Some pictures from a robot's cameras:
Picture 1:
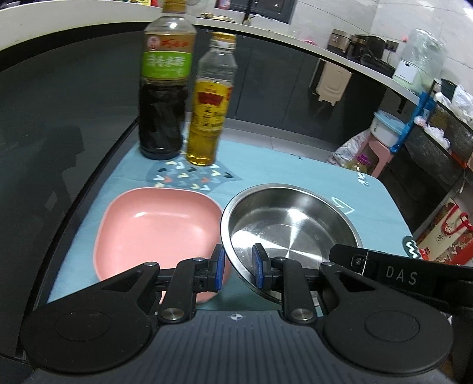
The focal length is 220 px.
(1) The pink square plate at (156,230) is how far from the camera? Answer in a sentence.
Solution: The distance from the camera to the pink square plate at (156,230) is 238 millimeters.
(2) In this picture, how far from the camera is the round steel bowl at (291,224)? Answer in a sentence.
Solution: The distance from the camera to the round steel bowl at (291,224) is 205 millimeters.
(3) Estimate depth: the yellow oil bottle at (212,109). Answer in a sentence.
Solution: The distance between the lens and the yellow oil bottle at (212,109) is 286 millimeters.
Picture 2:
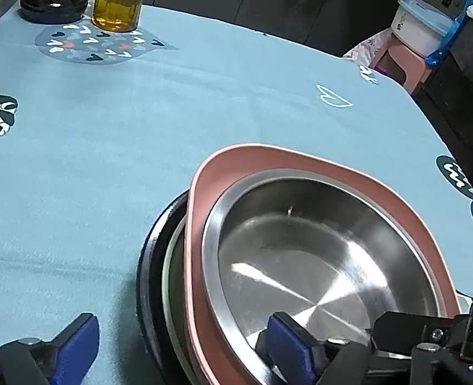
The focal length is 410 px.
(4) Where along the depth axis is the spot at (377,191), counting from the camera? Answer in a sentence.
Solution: The z-distance from the camera to the spot at (377,191) is 200 millimeters.
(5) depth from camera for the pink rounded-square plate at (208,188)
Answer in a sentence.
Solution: The range from the camera to the pink rounded-square plate at (208,188) is 169 millimeters.
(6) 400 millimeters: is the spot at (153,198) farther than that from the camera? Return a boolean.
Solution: false
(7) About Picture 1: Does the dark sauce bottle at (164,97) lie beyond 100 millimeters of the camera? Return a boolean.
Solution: true
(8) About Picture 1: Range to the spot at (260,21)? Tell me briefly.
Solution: The spot at (260,21) is at a depth of 1327 millimeters.
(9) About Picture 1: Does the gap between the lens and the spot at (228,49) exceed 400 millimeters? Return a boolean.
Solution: false
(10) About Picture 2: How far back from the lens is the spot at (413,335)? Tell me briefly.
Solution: The spot at (413,335) is at a depth of 133 millimeters.
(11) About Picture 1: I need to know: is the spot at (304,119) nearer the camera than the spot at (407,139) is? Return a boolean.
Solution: false
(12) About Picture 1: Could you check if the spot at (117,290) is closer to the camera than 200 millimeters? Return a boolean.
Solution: true
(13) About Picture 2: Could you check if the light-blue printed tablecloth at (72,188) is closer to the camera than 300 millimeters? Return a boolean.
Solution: true
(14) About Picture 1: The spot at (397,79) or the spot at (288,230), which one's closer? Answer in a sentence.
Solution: Of the spot at (288,230) and the spot at (397,79), the shallower in depth is the spot at (288,230).
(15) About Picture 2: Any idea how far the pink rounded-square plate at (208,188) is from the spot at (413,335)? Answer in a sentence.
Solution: The segment joining the pink rounded-square plate at (208,188) and the spot at (413,335) has a length of 99 millimeters.
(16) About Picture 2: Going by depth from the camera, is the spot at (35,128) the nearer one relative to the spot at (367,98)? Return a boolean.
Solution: true
